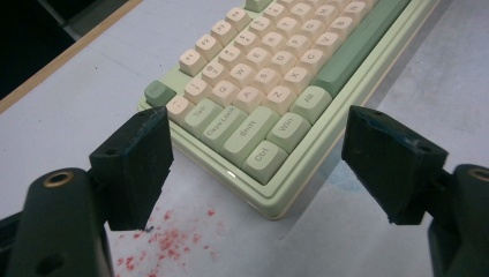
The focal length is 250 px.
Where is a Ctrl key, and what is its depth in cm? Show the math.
Pixel: (263, 161)
Opposite edges: (253, 175), (276, 146)
Size in pixels = sqrt((276 - 253)^2 + (175 - 146)^2) = 37 px
Real size: about 2.0 cm
Depth = focal length * real size / size in pixels = 250 * 2.0 / 37 = 13.5 cm
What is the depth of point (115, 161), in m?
0.07
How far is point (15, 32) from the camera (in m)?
1.23
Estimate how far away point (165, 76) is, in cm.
20.7
